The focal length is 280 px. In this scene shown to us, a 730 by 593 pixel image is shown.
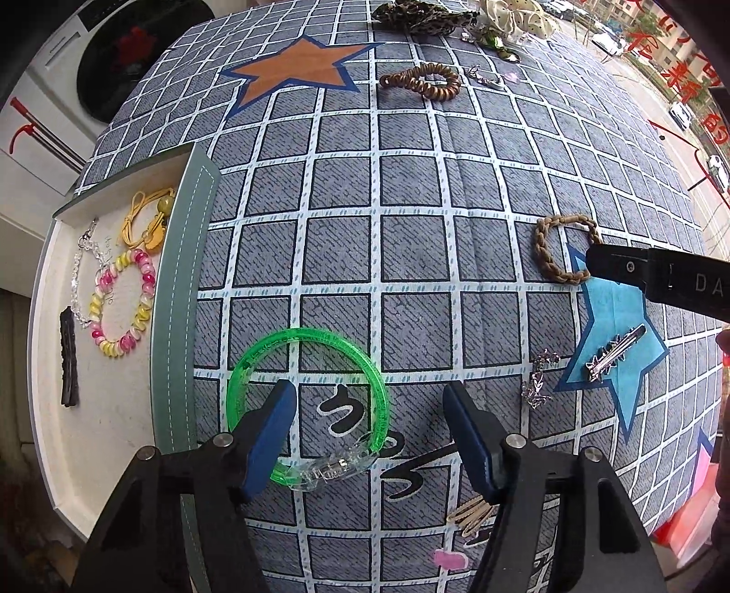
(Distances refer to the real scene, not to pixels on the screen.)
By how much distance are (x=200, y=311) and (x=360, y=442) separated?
0.362 feet

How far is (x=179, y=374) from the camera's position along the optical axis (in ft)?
0.39

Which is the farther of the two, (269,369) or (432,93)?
(432,93)

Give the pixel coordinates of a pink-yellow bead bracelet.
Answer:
(122, 303)

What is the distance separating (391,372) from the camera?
0.432ft

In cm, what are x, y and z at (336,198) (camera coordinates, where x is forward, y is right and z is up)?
(14.8, -1.8, 6.3)

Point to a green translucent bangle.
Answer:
[310,405]

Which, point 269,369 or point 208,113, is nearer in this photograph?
point 269,369

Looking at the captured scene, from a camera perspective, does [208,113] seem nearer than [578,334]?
No

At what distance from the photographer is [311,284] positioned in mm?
139

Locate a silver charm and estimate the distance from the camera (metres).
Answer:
(539, 378), 0.127 metres

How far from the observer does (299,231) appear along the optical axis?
0.14 meters

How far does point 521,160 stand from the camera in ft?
0.51

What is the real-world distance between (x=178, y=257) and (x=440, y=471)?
0.17m

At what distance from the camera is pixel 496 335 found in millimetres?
133

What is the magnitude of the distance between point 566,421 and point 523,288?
8.2 centimetres

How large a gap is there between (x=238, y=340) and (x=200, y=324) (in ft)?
0.09

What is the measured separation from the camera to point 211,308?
0.454 feet

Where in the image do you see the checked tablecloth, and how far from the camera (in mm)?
[410, 205], 146 mm

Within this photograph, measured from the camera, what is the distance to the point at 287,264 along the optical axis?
14.1 cm

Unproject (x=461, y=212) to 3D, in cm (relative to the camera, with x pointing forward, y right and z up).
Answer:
(14.5, 5.2, 5.6)

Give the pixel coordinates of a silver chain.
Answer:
(82, 269)

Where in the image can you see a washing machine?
(132, 49)
